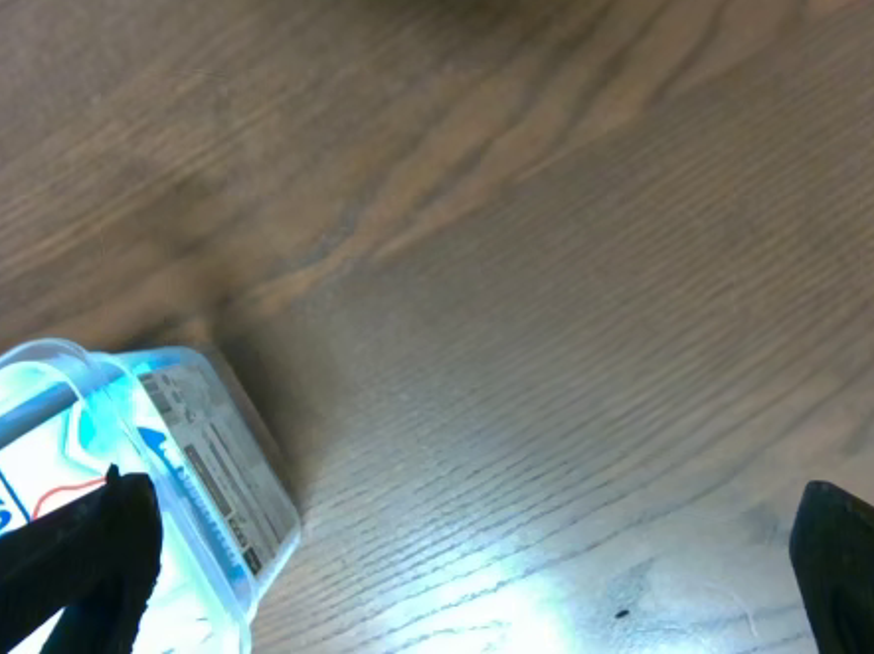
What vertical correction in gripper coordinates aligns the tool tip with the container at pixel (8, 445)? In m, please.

The up/down offset of the container at pixel (8, 445) from the tool axis, in the end effector's frame, is 0.105 meters down.

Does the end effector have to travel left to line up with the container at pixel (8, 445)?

Yes.

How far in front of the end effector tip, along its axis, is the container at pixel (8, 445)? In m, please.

The forward offset of the container at pixel (8, 445) from the gripper's fingertips along the approach axis is 0.154 meters.

